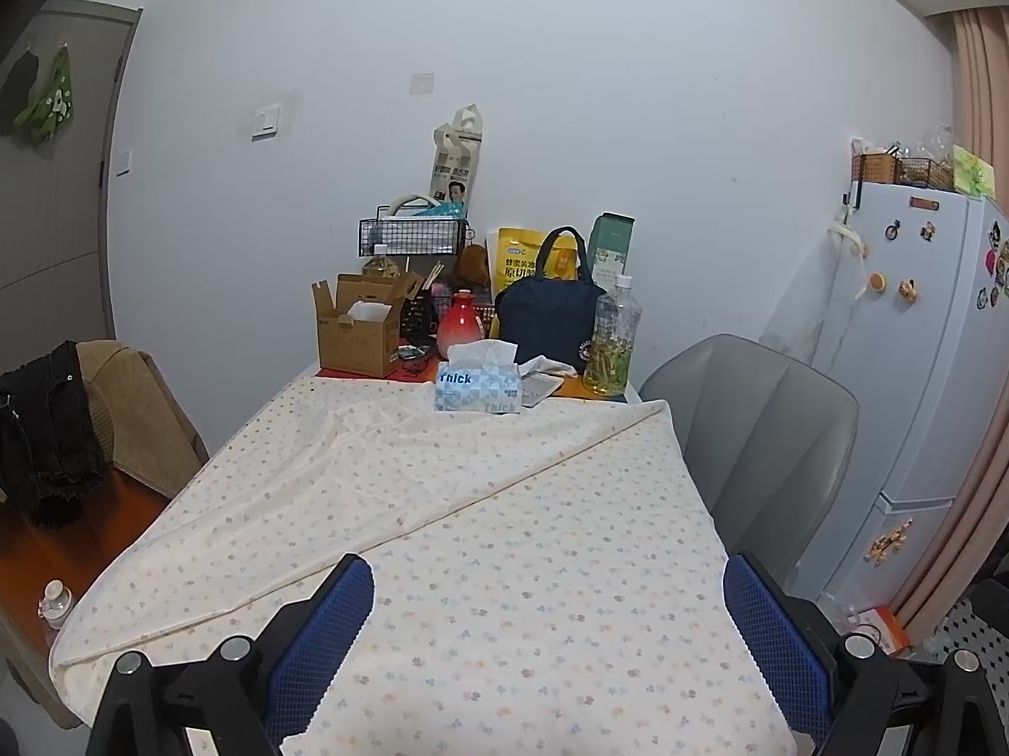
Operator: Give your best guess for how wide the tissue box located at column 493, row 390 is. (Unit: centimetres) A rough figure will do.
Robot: 7
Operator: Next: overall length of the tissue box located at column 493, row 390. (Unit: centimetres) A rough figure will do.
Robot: 13
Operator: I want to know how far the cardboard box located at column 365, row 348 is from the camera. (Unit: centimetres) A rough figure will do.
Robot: 76
